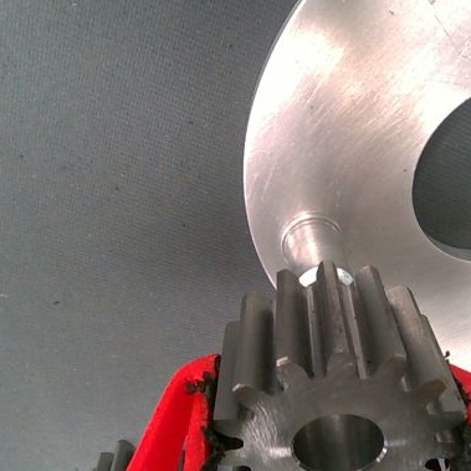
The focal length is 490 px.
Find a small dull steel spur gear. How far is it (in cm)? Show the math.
Position in the image: (339, 399)
Endpoints: (214, 415), (446, 365)
Size in pixels = sqrt((446 - 214)^2 + (415 - 365)^2) = 237 px
True size: about 3.7 cm
Depth = focal length * true size / size in pixels = 490 * 3.7 / 237 = 7.6 cm
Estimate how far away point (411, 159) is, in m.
0.125
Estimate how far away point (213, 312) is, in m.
0.153
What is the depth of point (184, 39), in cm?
11.1
